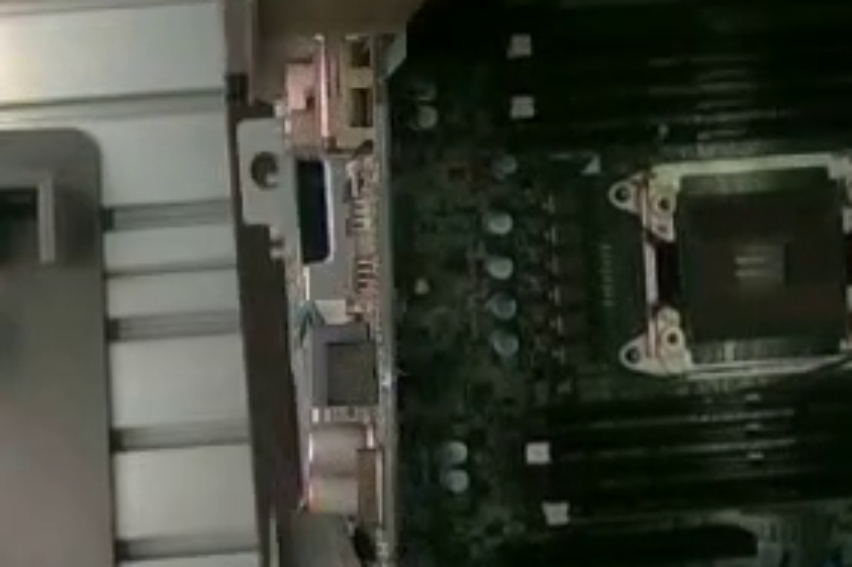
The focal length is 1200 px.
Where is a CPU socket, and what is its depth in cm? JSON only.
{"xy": [759, 247], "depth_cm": 41.3}
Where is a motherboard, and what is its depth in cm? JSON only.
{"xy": [780, 383], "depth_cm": 41.4}
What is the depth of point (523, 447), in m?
0.41
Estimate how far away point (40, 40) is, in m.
0.43
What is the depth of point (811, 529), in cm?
41.5
